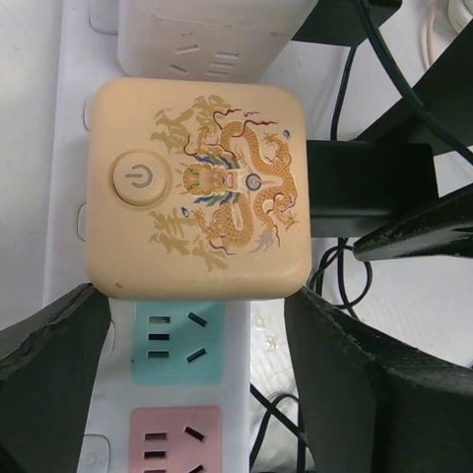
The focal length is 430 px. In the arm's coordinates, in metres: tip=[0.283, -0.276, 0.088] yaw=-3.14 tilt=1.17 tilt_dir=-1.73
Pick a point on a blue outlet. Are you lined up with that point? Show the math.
Blue outlet: at (178, 327)
Going straight down, the gripper lands at: (194, 292)
Error right in the picture: about 0.000 m
Error up in the picture: about -0.011 m
Picture right, in the arm's axes = (cos(yaw), sin(yaw)) = (cos(-3.14), sin(-3.14)) = (-1.000, -0.002)
Picture up, in the arm's axes = (-sin(yaw), cos(yaw)) = (0.002, -1.000)
Move = error right * picture right + error up * picture up = 0.000 * (-1.000, -0.002) + (-0.011) * (0.002, -1.000) = (0.000, 0.011) m
New position = tip + move = (0.283, -0.276) + (0.000, 0.011) = (0.283, -0.265) m
Length of the move = sqrt(0.000^2 + 0.011^2) = 0.011 m
Lined up (within 0.02 m)? 0.011 < 0.02, so yes
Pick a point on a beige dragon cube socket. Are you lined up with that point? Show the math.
Beige dragon cube socket: at (199, 231)
Going straight down, the gripper lands at: (194, 292)
Error right in the picture: about -0.014 m
Error up in the picture: about 0.009 m
Picture right, in the arm's axes = (cos(yaw), sin(yaw)) = (cos(-3.14), sin(-3.14)) = (-1.000, -0.002)
Picture up, in the arm's axes = (-sin(yaw), cos(yaw)) = (0.002, -1.000)
Move = error right * picture right + error up * picture up = -0.014 * (-1.000, -0.002) + 0.009 * (0.002, -1.000) = (0.014, -0.009) m
New position = tip + move = (0.283, -0.276) + (0.014, -0.009) = (0.297, -0.285) m
Length of the move = sqrt(0.014^2 + (-0.009)^2) = 0.017 m
Lined up (within 0.02 m)? 0.017 < 0.02, so yes
